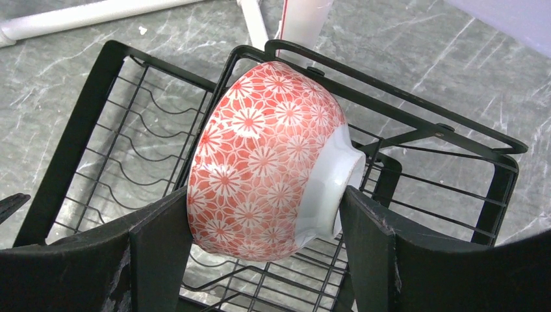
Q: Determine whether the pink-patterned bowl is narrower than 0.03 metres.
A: No.
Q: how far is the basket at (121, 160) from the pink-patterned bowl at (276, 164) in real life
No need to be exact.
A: About 0.37 metres.
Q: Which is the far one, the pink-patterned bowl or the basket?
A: The basket.
